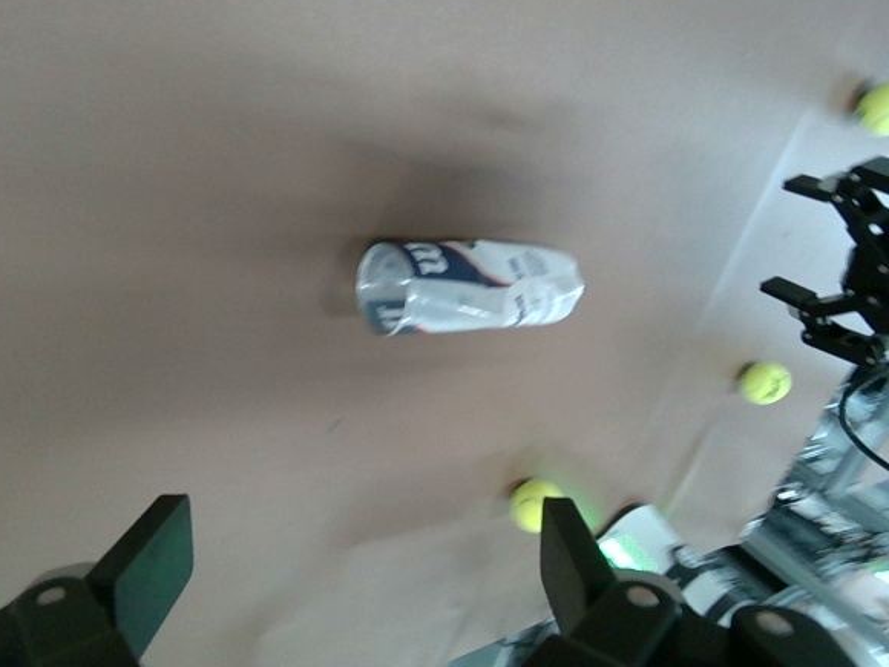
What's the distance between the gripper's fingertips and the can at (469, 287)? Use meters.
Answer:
approximately 0.352 meters
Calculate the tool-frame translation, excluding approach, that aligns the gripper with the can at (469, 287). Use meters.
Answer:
0.066 meters right; 0.048 meters up
